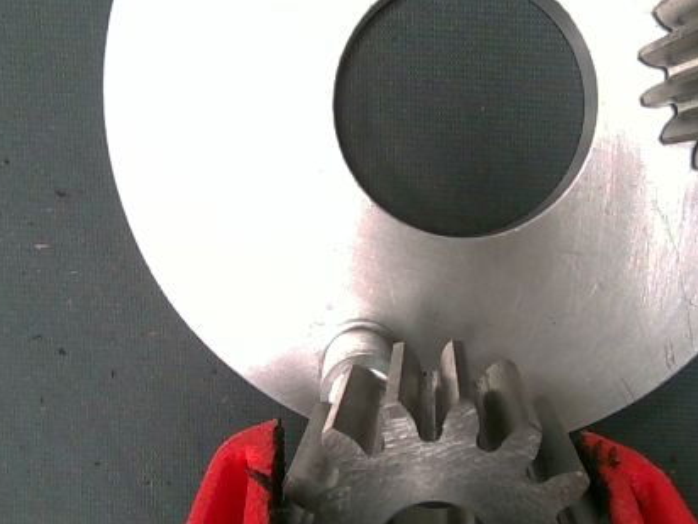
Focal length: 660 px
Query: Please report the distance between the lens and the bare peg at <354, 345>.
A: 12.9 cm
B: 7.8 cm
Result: A
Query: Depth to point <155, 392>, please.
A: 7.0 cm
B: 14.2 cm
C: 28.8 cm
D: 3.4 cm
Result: B
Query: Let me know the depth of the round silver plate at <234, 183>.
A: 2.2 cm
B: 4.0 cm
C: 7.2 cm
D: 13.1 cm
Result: D
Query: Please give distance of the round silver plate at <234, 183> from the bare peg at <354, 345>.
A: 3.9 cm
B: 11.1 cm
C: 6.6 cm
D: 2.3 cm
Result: A
